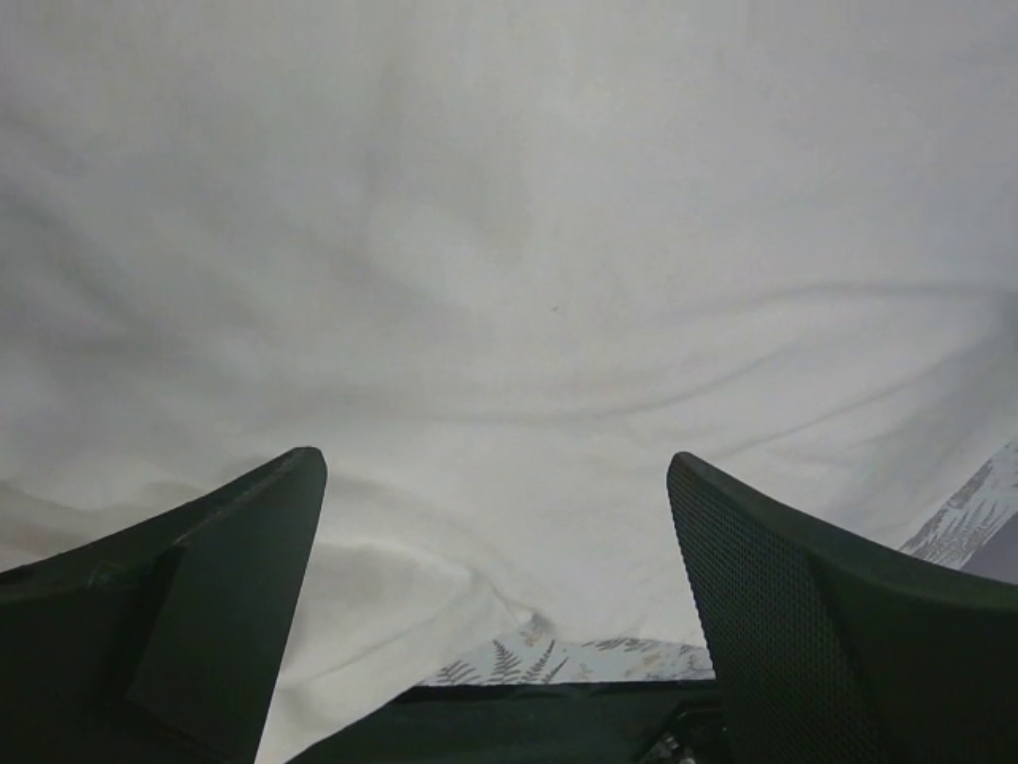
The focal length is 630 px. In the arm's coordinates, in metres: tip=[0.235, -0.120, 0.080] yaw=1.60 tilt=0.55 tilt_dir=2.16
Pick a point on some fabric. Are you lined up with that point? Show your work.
Fabric: at (500, 253)
Going straight down, the gripper lands at: (396, 339)
Error right in the picture ≈ 0.037 m
Error up in the picture ≈ 0.023 m
Picture right, in the arm's axes = (cos(yaw), sin(yaw)) = (cos(1.60), sin(1.60)) = (-0.029, 1.000)
Picture up, in the arm's axes = (-sin(yaw), cos(yaw)) = (-1.000, -0.029)
Move = error right * picture right + error up * picture up = 0.037 * (-0.029, 1.000) + 0.023 * (-1.000, -0.029) = (-0.024, 0.036) m
Goal = tip + move = (0.235, -0.120) + (-0.024, 0.036) = (0.211, -0.084) m
Distance to move = sqrt((-0.024)^2 + 0.036^2) = 0.043 m
Lined up (within 0.02 m)? 0.043 >= 0.02, so no
